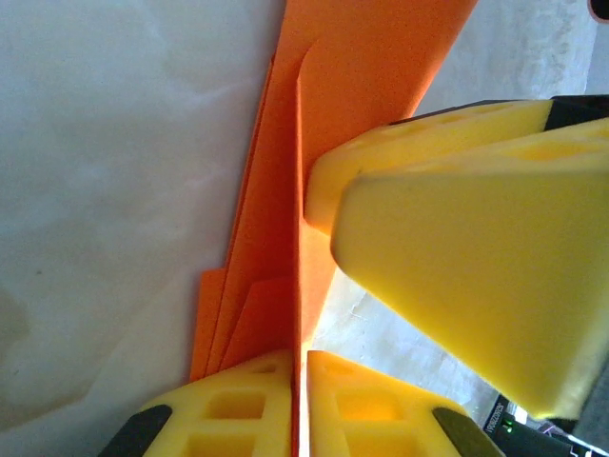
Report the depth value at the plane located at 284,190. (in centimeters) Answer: 8.4 centimeters, roughly.
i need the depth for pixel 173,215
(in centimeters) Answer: Somewhere near 6.6 centimeters.
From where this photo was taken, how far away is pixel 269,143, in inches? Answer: It's about 3.1 inches away.
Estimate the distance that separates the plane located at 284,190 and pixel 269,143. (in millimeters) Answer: Close to 11 millimeters.
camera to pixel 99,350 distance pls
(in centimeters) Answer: 6.1 centimeters, roughly.
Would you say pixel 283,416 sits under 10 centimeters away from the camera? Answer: Yes.
